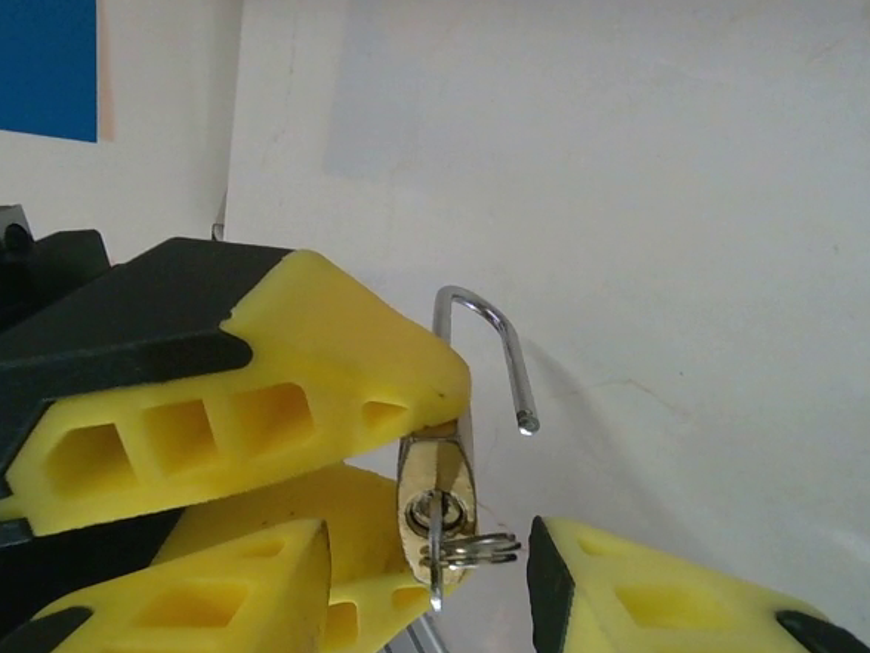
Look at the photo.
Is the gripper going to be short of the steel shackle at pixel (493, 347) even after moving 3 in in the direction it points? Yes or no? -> Yes
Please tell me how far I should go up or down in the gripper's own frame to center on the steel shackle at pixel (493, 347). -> Move 2.4 cm down.
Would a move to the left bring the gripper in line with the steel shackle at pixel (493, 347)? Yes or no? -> No
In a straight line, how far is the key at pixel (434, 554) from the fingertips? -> Around 0.2 cm, I'd say.
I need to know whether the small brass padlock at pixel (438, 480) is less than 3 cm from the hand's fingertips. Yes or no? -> Yes
